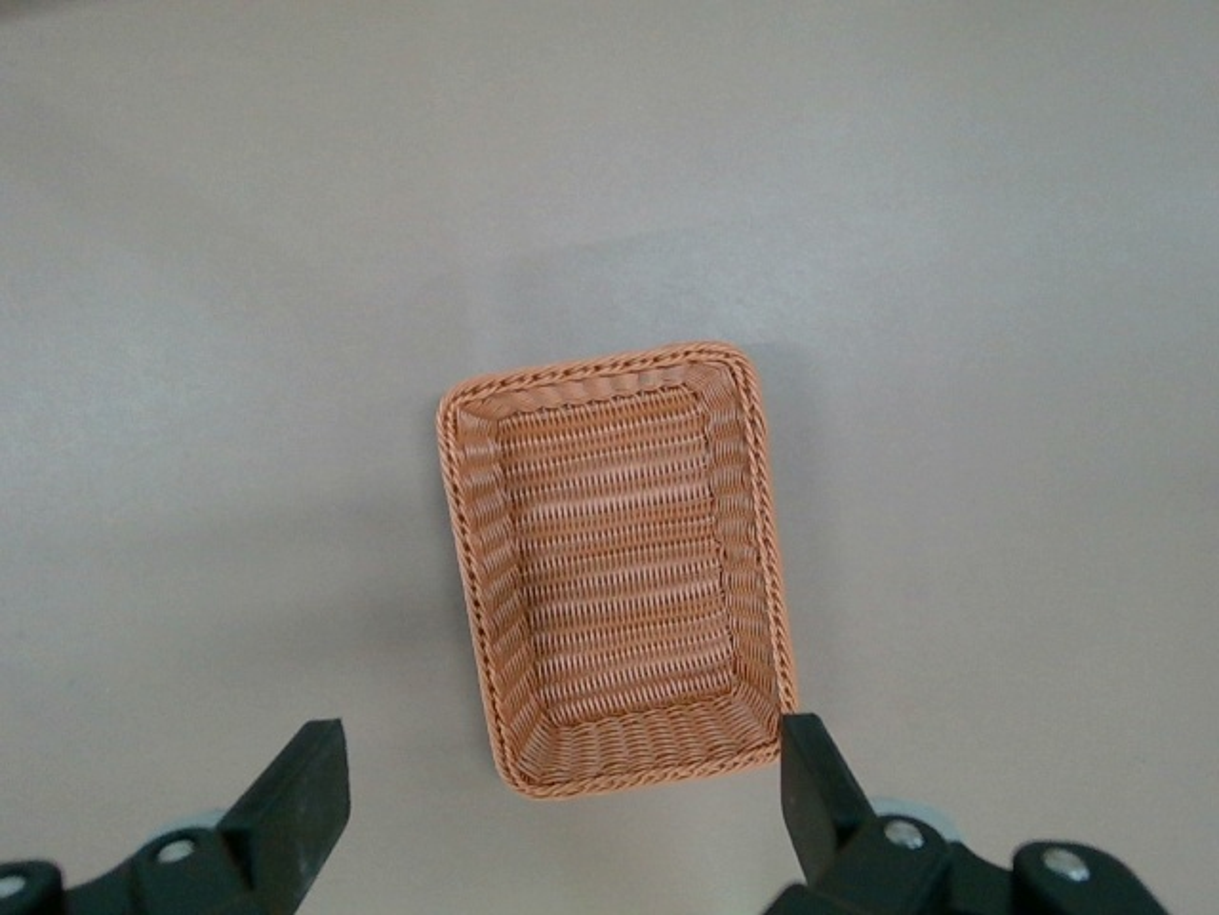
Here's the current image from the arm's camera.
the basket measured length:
34 centimeters.
